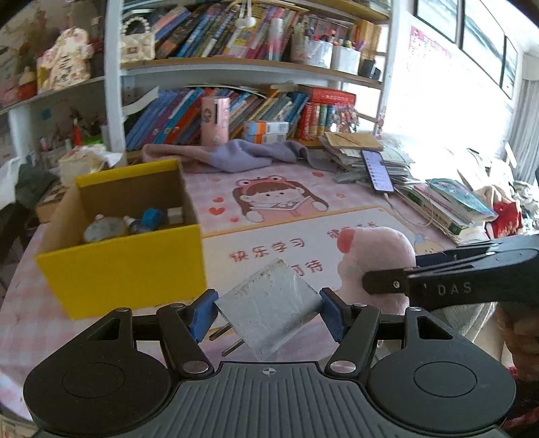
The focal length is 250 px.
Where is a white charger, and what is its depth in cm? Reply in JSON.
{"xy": [269, 308], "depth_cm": 12.3}
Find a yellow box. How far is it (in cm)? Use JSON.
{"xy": [125, 266], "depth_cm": 25.2}
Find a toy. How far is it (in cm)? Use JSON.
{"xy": [377, 256], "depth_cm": 19.4}
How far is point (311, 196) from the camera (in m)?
0.61
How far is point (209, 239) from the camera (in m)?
0.44
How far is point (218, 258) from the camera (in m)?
0.40
